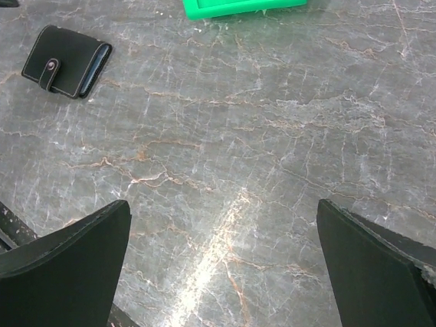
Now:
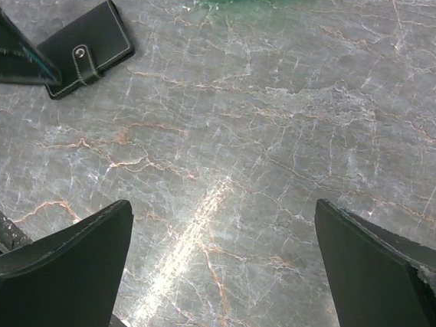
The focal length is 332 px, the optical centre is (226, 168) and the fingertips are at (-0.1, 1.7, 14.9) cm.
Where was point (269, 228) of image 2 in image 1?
[285, 236]
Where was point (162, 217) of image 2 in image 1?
[181, 230]
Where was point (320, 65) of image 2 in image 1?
[328, 76]
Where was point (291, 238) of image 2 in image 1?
[308, 245]
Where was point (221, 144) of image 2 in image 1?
[236, 156]
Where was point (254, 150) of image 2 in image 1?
[268, 161]
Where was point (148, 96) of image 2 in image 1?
[165, 115]
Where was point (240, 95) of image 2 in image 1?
[252, 109]
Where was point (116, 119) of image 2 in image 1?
[136, 138]
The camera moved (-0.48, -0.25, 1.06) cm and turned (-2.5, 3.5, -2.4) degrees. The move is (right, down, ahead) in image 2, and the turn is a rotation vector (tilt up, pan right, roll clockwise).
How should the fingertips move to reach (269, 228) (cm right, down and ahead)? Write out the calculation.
Match in image 1: (285, 236)
Lens distortion: small
Without the rotation = (285, 236) rotated by (2.5, -3.5, 2.4) degrees = (261, 222)
Disparity in x = 261 − 269 = -8 px, too small to triangulate
Depth ≈ 27.5 cm
Right of the camera = (x − centre x) × depth / focal length = (269 − 226) × 27.5 / 332 = 3.6 cm
Down from the camera = (y − centre y) × depth / focal length = (228 − 168) × 27.5 / 332 = 5.0 cm
From the fingertips = (right, down, depth) − fingertips = (3.6, 5.0, 27.5) − (-0.1, 1.7, 14.9) = (3.7, 3.3, 12.6) cm
Between the fingers? no
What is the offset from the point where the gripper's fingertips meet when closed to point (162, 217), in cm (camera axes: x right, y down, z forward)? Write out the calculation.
Match in image 1: (181, 230)
Lens distortion: small
Without the rotation = (181, 230) rotated by (2.5, -3.5, 2.4) degrees = (158, 213)
Disparity in x = 158 − 162 = -4 px, too small to triangulate
Depth ≈ 30.1 cm
Right of the camera = (x − centre x) × depth / focal length = (162 − 226) × 30.1 / 332 = -5.8 cm
Down from the camera = (y − centre y) × depth / focal length = (217 − 168) × 30.1 / 332 = 4.4 cm
From the fingertips = (right, down, depth) − fingertips = (-5.8, 4.4, 30.1) − (-0.1, 1.7, 14.9) = (-5.7, 2.7, 15.2) cm
Between the fingers? no
